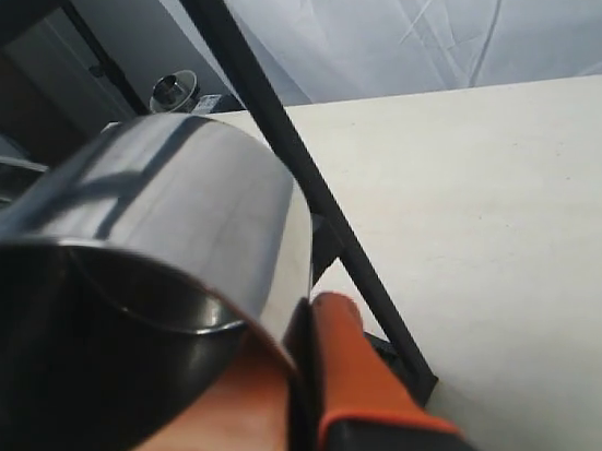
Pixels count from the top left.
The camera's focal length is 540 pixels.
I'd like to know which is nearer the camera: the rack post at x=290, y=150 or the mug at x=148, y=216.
mug
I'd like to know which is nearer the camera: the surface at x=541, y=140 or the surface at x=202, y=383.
surface at x=202, y=383
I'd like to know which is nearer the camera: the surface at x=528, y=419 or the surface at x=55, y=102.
surface at x=528, y=419
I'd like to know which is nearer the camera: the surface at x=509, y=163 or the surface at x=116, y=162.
surface at x=116, y=162
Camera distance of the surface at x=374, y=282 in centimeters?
31.6
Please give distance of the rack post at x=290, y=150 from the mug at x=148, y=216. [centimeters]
16.1
